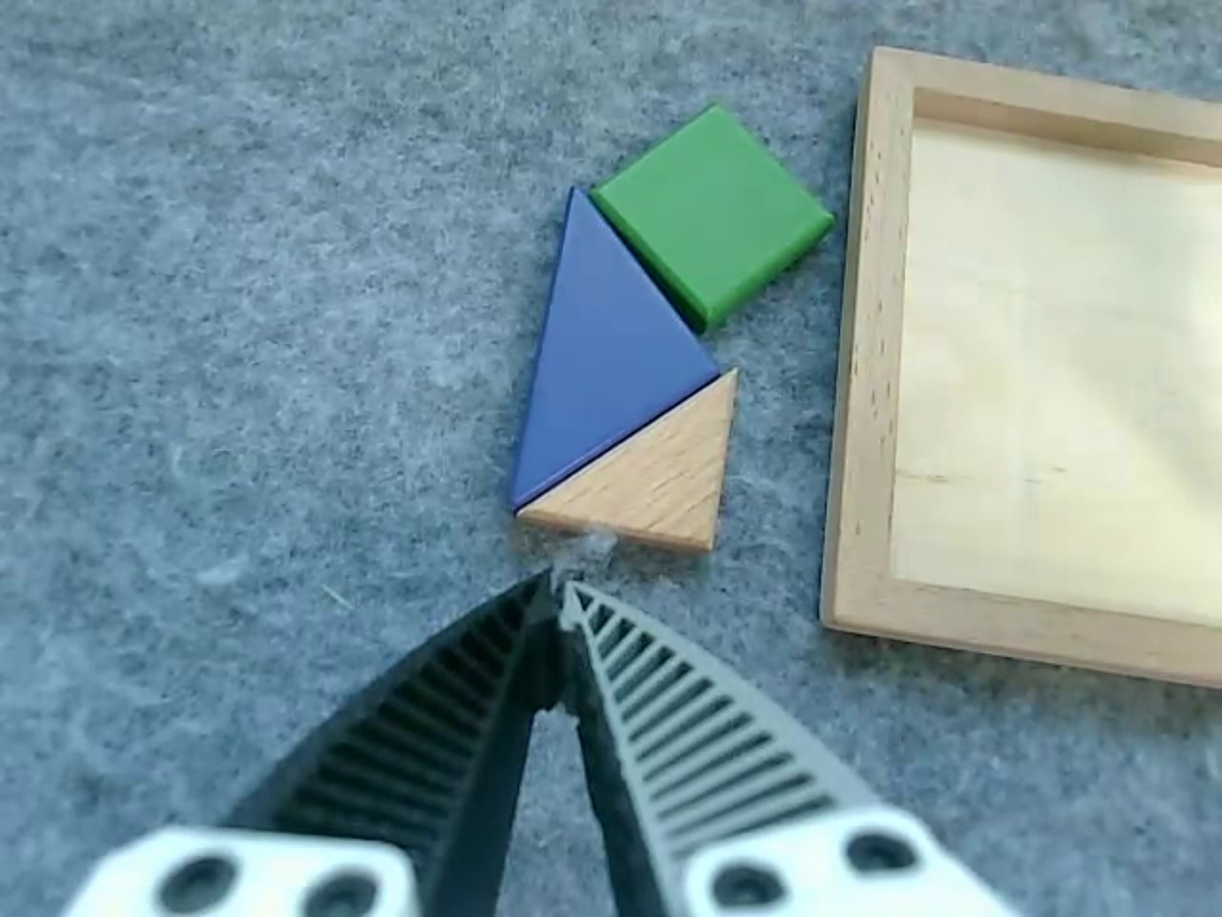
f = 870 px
[INFO] gripper opening for the green square located at [711, 213]: 33 millimetres.
[INFO] measured distance the green square located at [711, 213] to the dark blue triangle located at [608, 352]: 34 millimetres.
